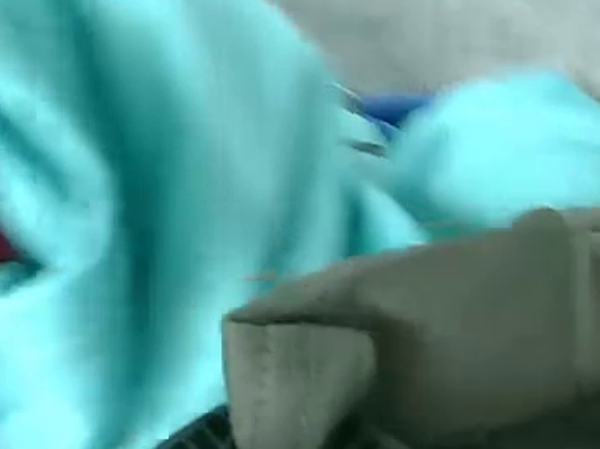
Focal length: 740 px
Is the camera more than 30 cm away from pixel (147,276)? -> no
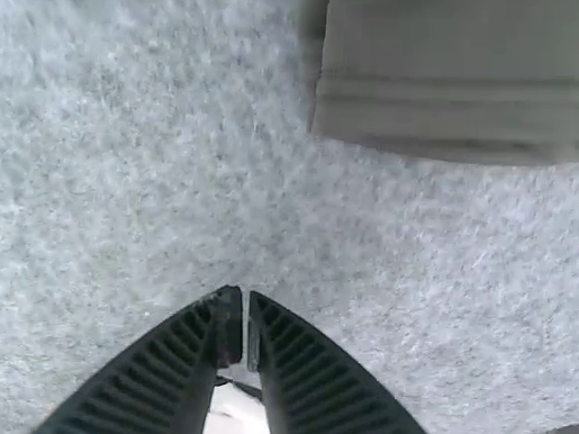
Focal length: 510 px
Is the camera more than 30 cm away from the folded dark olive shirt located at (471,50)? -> no
